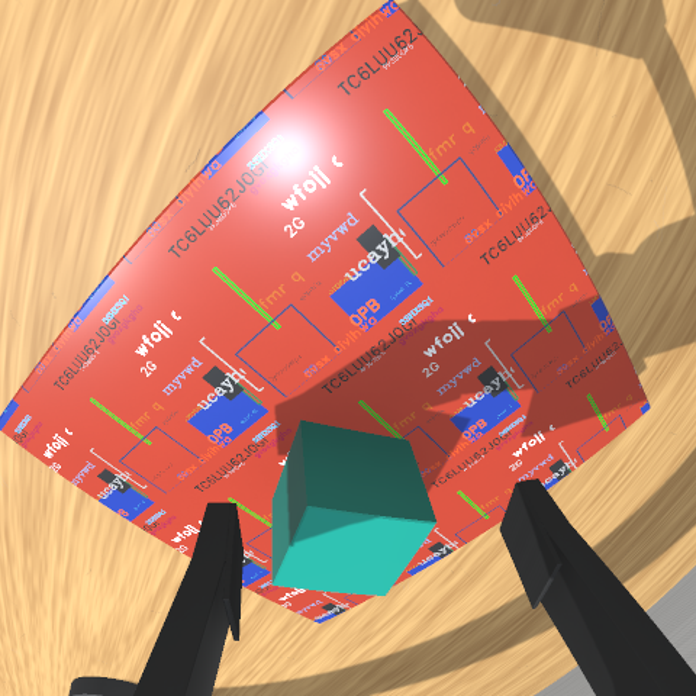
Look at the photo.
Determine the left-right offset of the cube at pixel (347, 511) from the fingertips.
Left by 1.0 centimetres.

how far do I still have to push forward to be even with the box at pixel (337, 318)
Around 3.5 centimetres.

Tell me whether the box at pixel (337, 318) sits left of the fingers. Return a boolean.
True

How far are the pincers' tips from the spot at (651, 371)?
Around 15.4 centimetres.

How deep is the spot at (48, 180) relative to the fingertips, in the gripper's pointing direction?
Around 5.8 centimetres.

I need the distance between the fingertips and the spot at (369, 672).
Around 25.8 centimetres.

